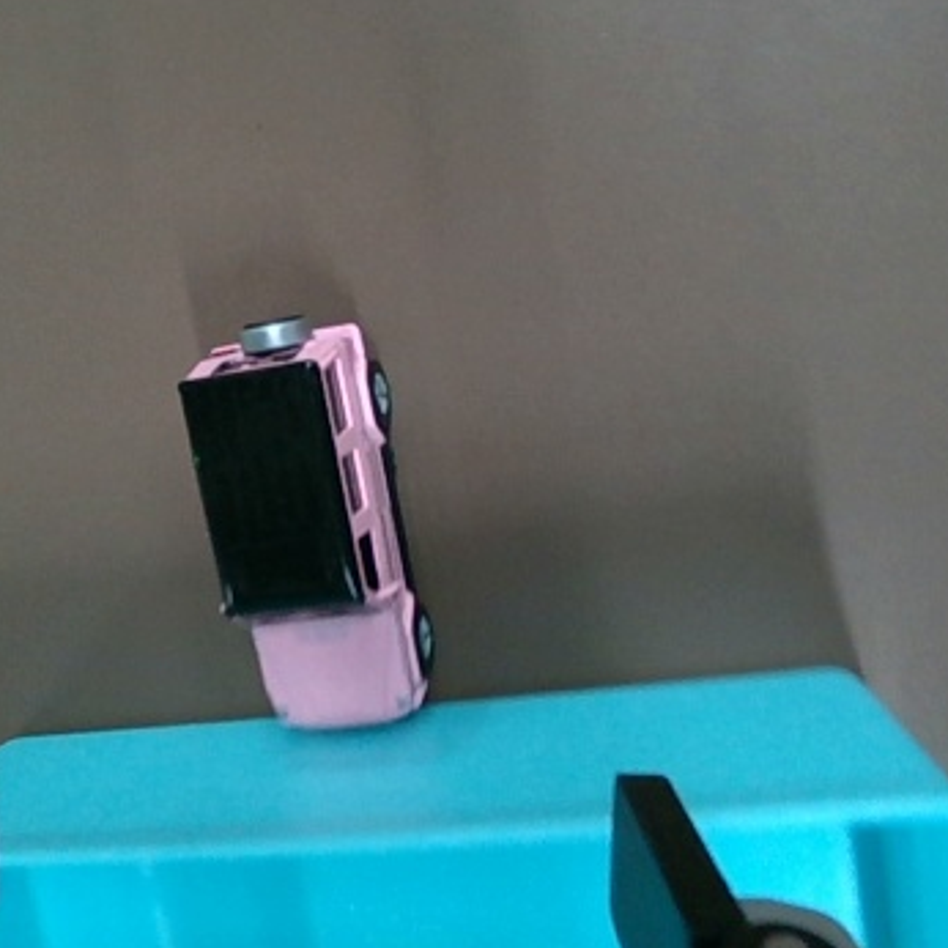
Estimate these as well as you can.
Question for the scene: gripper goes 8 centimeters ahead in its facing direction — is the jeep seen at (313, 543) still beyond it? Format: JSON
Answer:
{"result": true}
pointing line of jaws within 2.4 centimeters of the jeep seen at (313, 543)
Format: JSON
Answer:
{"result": true}
